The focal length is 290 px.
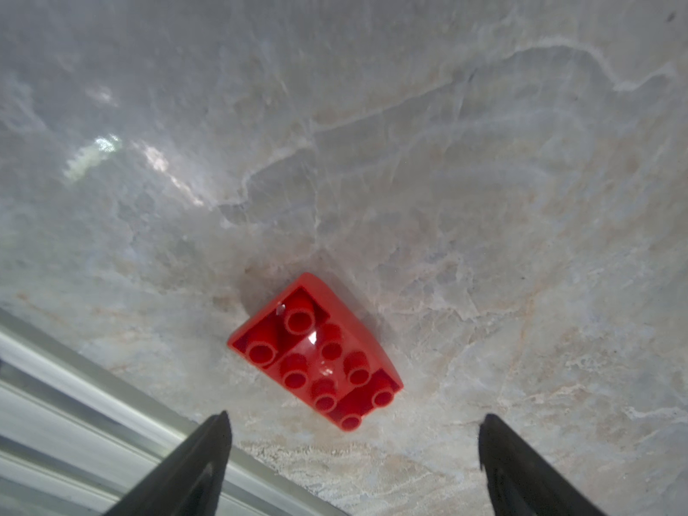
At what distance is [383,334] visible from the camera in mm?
127

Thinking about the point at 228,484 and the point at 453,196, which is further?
the point at 228,484

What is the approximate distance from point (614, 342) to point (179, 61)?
0.785ft

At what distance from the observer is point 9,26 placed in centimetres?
7.0

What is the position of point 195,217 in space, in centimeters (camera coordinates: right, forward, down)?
(-4.7, 9.4, -1.2)

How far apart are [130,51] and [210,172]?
0.102 ft

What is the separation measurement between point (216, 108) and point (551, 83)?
0.356 feet

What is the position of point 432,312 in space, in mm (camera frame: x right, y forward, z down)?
(40, 128, 23)

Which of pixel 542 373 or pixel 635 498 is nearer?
pixel 542 373

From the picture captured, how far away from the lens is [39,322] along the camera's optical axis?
0.323 ft

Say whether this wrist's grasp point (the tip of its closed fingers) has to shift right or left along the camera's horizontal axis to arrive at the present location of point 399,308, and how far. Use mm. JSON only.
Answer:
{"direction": "right", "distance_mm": 21}

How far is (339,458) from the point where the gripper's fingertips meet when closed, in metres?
0.082

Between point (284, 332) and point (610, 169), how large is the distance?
14.3cm

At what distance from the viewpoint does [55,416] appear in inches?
4.49

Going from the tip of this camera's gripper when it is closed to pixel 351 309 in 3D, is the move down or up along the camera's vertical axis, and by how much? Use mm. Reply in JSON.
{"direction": "up", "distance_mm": 33}

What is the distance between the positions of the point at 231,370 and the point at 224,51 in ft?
0.342

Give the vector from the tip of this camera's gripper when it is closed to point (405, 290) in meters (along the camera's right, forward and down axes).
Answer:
(0.023, 0.027, -0.040)

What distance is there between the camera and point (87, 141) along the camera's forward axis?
81 millimetres

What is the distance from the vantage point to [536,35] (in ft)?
0.297

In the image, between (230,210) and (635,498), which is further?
(635,498)

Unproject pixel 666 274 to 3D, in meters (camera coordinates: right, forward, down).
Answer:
(0.173, 0.148, 0.008)

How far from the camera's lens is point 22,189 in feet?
0.273

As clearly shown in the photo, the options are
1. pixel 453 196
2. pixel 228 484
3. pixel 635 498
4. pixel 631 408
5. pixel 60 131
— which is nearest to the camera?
pixel 60 131

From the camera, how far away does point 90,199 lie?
0.087 m

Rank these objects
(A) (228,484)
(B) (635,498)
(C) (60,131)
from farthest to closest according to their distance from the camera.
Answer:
1. (B) (635,498)
2. (A) (228,484)
3. (C) (60,131)

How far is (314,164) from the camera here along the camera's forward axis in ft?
0.309

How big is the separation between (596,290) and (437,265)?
9.4 centimetres
